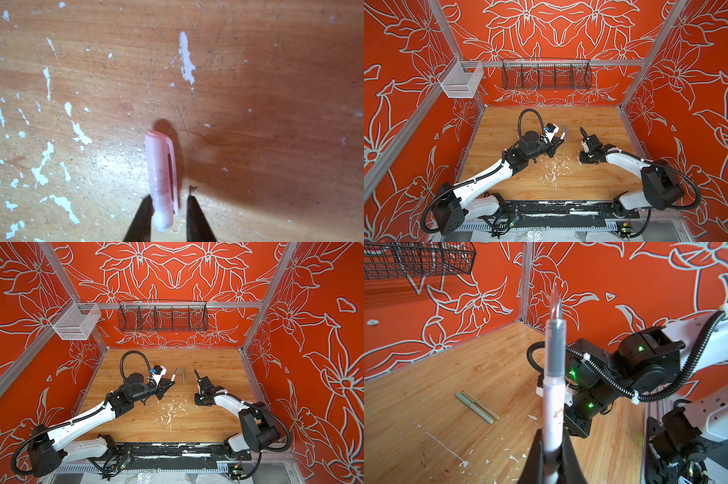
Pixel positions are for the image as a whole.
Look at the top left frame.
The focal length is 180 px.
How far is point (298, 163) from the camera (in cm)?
9.9
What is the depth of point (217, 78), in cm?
10.3
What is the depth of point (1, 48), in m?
0.14
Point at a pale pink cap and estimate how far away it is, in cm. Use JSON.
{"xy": [162, 170], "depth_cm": 10.8}
